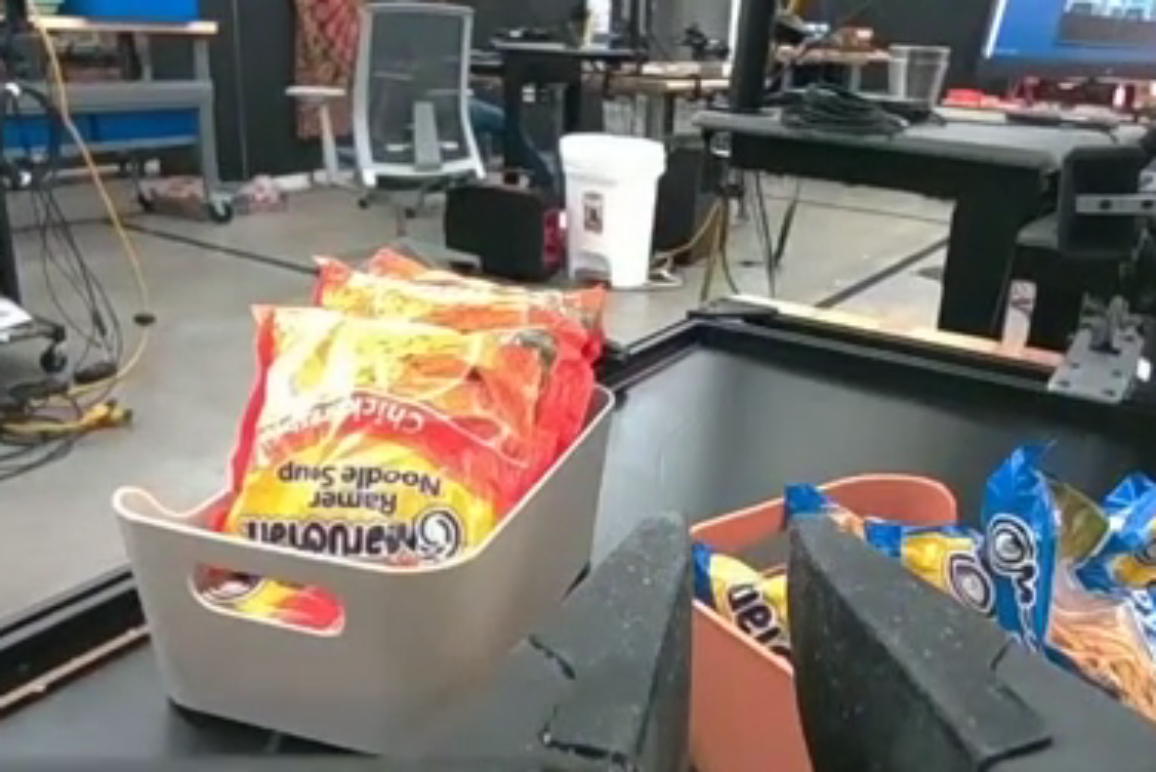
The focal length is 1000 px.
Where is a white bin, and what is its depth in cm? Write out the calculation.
Position in the image: (613, 167)
Edge pixels: (567, 207), (653, 214)
Size in the image = sqrt((653 - 567)**2 + (214 - 207)**2) = 86 px
Physical size ~ 38.1 cm
Distance = focal length * physical size / size in the image = 1000 * 38.1 / 86 = 443.0 cm
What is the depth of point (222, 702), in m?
0.358
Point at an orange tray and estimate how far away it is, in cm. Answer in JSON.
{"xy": [748, 742], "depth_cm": 30.7}
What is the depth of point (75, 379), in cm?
289.3
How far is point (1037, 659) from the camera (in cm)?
7.1
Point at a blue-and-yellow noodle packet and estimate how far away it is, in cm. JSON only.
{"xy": [742, 592], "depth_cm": 32.0}
